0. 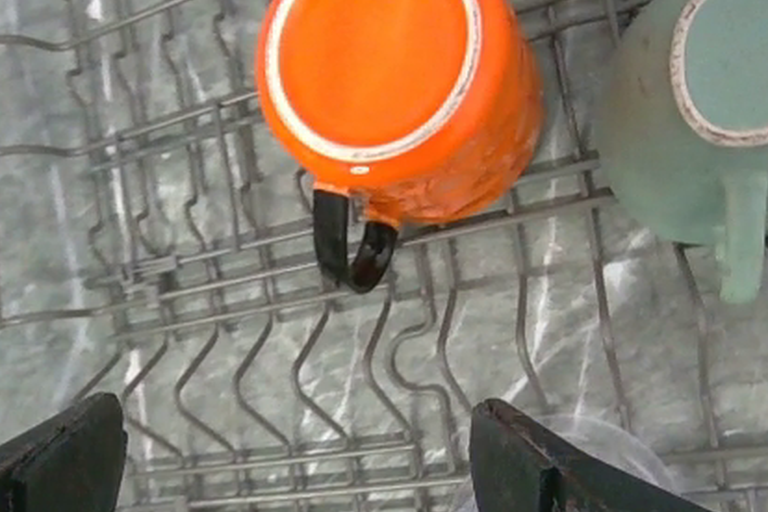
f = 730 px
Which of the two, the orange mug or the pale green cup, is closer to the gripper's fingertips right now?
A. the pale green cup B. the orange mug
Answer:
B. the orange mug
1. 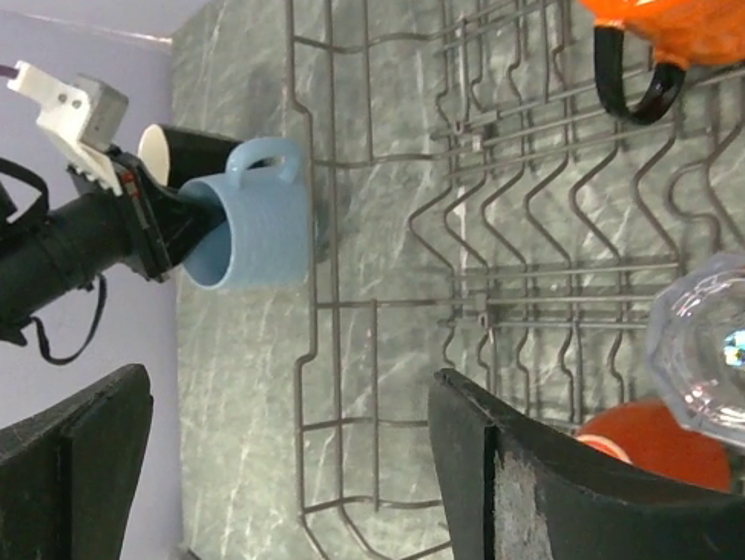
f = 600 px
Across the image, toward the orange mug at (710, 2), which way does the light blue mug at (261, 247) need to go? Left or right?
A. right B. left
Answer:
A. right
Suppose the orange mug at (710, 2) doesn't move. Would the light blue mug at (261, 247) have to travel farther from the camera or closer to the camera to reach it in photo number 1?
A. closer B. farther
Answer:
A. closer
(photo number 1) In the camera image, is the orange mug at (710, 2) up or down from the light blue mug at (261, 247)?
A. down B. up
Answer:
B. up
